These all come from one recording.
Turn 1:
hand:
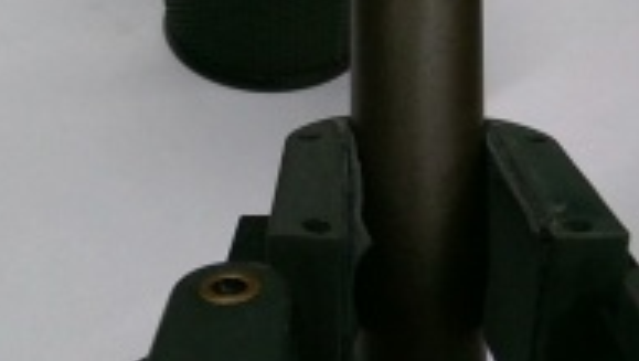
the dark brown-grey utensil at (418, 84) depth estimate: 8.9 cm.
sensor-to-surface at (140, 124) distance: 25.6 cm.
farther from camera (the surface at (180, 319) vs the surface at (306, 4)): The surface at (306, 4).
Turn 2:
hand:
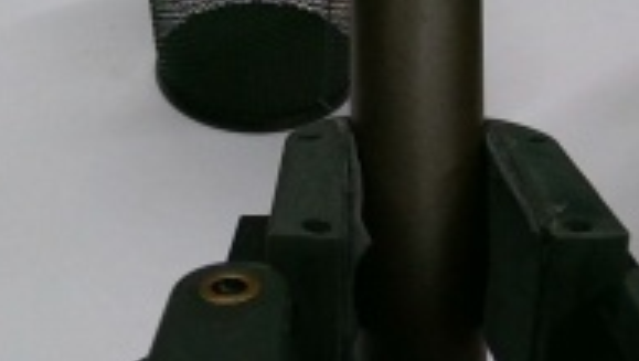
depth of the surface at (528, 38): 33.2 cm.
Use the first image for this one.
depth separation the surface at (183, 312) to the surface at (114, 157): 17.8 cm.
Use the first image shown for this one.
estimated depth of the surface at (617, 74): 28.9 cm.
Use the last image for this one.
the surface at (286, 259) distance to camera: 7.5 cm.
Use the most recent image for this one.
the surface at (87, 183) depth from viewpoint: 25.5 cm.
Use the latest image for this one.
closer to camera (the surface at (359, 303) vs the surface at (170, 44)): The surface at (359, 303).
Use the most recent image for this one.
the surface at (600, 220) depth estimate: 7.5 cm.
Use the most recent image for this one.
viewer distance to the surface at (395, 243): 9.1 cm.
